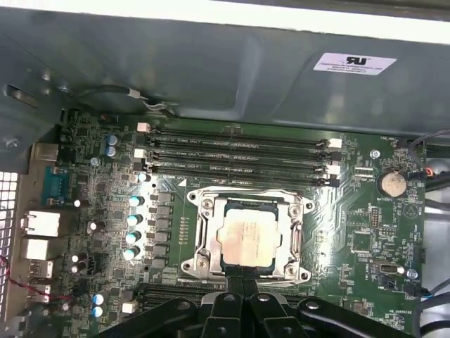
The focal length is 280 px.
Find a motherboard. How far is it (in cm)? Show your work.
Position in the image: (177, 200)
Endpoints: (74, 224), (422, 240)
Size in the image = sqrt((422 - 74)^2 + (240 - 224)^2) = 348 px
Physical size ≈ 28.7 cm
Distance from the camera = focal length * physical size / size in the image = 280 * 28.7 / 348 = 23.1 cm
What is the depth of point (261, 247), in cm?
21.8
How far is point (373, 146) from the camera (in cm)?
23.3
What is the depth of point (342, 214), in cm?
22.9
